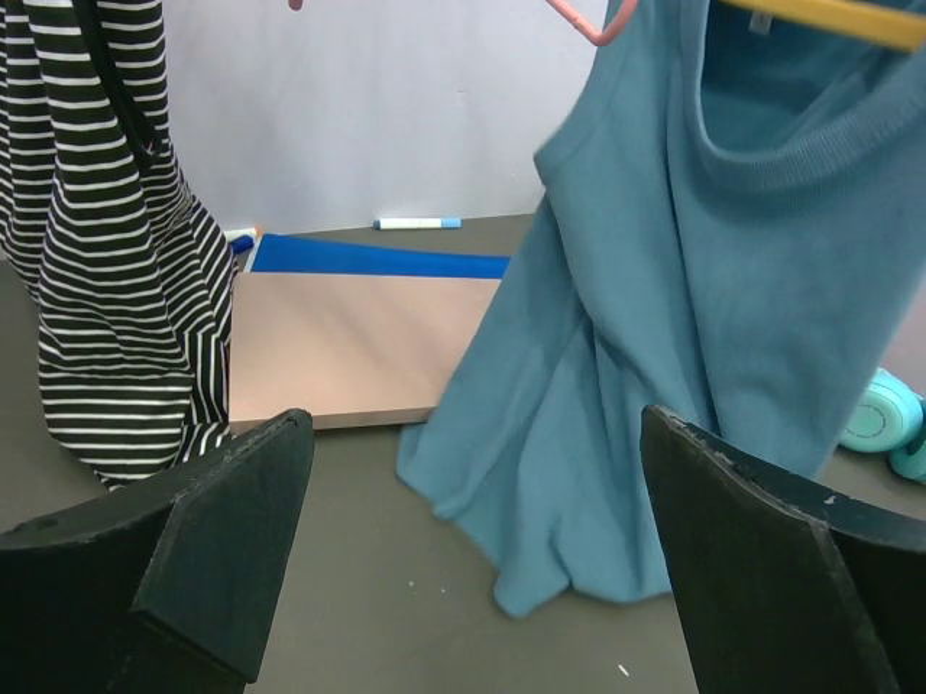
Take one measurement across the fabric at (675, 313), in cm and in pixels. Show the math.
Physical size ≈ 21.6 cm
Edge pixels: (525, 242), (855, 400)
Size in the image = sqrt((855 - 525)^2 + (400 - 242)^2) = 366 px
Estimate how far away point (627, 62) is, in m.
0.32
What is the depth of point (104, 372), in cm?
35.8
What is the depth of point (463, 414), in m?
0.43
